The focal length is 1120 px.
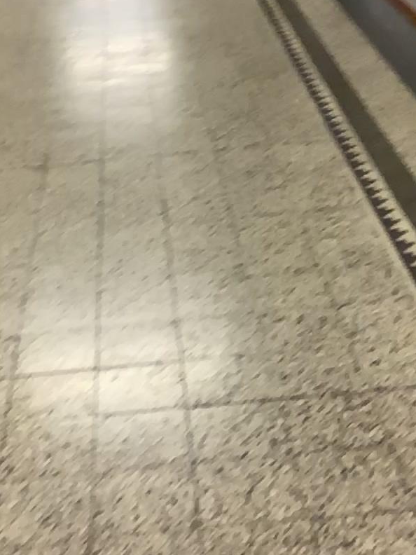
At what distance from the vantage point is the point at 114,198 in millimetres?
3584

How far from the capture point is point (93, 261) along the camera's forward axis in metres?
3.19

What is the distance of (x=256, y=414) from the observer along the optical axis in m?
2.46

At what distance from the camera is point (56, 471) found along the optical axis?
2.31m

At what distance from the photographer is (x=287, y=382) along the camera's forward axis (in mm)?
2562

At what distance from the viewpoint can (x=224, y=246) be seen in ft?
10.6

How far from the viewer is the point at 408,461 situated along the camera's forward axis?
7.47 feet

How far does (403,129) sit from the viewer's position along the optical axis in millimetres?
3955
